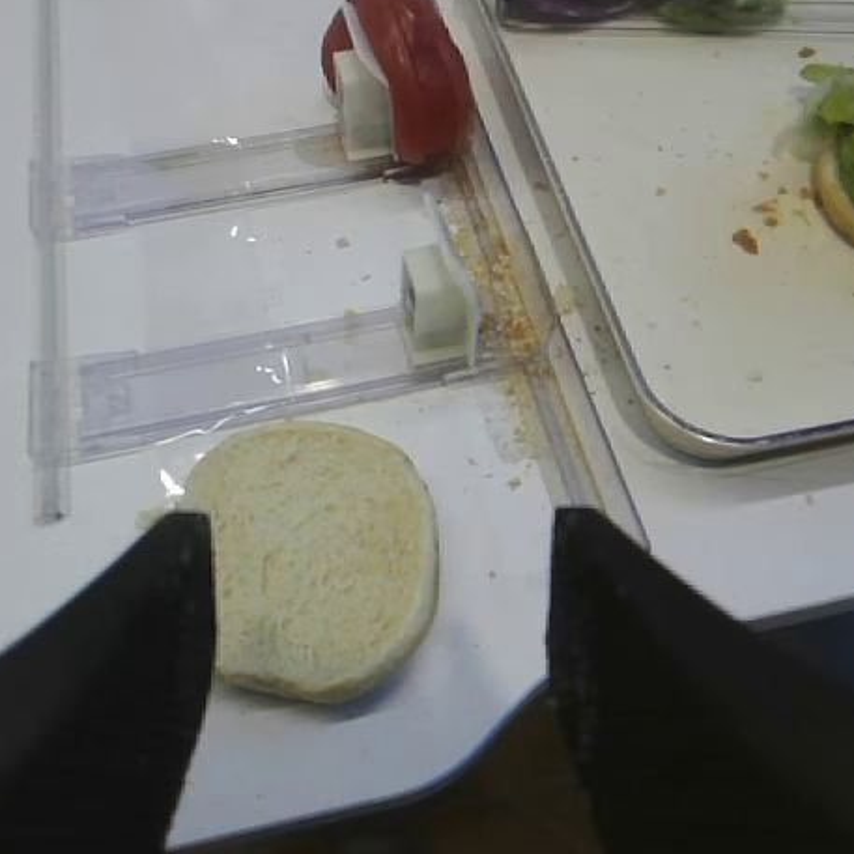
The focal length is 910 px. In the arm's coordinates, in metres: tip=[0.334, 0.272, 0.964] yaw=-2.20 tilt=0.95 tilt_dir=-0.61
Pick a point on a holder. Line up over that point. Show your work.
Holder: at (434, 305)
Going straight down, the gripper lands at: (390, 780)
Error right in the image ≈ 0.017 m
Error up in the image ≈ 0.135 m
Image right, in the arm's axes = (cos(yaw), sin(yaw)) = (cos(-2.20), sin(-2.20)) = (-0.589, -0.808)
Image up, in the arm's axes = (-sin(yaw), cos(yaw)) = (0.808, -0.589)
Move = error right · image right + error up · image up = 0.017 · (-0.589, -0.808) + 0.135 · (0.808, -0.589) = (0.099, -0.093) m
Target = tip + move = (0.334, 0.272) + (0.099, -0.093) = (0.433, 0.179) m
Distance to move = √(0.099² + (-0.093)²) = 0.136 m
Lined up already (within 0.02 m)? 0.136 ≥ 0.02, so no
